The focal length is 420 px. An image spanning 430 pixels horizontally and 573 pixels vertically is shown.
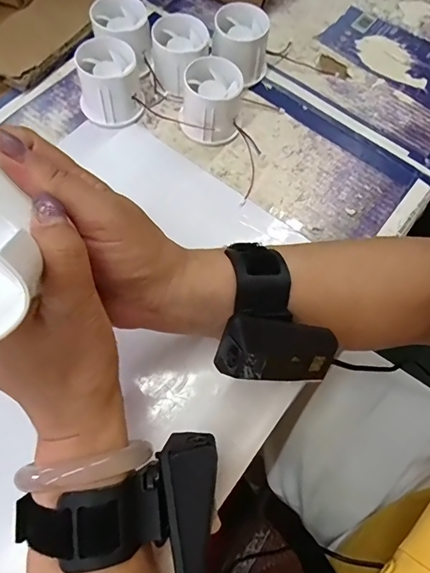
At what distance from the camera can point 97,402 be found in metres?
0.204

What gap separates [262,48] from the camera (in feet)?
1.313

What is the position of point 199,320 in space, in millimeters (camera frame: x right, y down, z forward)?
(-9, 20, 249)

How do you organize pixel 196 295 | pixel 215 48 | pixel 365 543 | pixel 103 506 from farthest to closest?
pixel 215 48 > pixel 365 543 > pixel 196 295 > pixel 103 506

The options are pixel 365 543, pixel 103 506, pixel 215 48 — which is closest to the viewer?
pixel 103 506

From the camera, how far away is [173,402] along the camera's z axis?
0.301m

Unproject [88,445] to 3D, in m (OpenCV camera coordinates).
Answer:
(-0.062, 0.077, 0.205)

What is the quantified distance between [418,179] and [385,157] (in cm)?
3.7

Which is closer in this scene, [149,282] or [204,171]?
[149,282]

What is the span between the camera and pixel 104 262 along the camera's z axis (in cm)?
21.2

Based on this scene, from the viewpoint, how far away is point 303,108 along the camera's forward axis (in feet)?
1.359

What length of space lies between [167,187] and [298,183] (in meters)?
0.118

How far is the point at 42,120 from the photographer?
391 mm

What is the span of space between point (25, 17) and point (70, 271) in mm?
373

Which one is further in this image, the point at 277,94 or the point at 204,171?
the point at 277,94

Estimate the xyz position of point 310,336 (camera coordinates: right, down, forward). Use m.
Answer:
(0.056, 0.030, 0.247)

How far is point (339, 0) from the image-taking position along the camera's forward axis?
49.3 cm

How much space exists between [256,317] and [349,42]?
391 millimetres

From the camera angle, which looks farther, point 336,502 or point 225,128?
point 336,502

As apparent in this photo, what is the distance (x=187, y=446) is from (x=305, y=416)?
233 mm

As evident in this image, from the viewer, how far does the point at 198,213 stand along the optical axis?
14.50 inches

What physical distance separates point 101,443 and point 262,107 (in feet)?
1.123

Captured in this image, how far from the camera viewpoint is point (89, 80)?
0.354 metres
